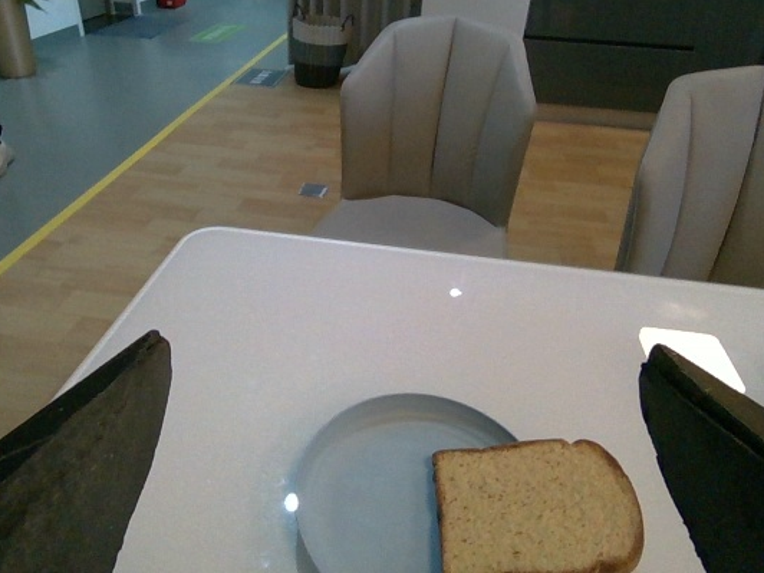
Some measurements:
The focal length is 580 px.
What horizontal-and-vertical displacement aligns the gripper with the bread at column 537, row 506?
12.9cm to the right, then 31.3cm down.

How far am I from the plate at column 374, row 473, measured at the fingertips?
42.0cm.

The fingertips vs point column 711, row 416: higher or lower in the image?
Higher.

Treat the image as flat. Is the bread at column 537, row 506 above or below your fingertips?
Below.

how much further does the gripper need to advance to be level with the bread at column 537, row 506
18.6cm.

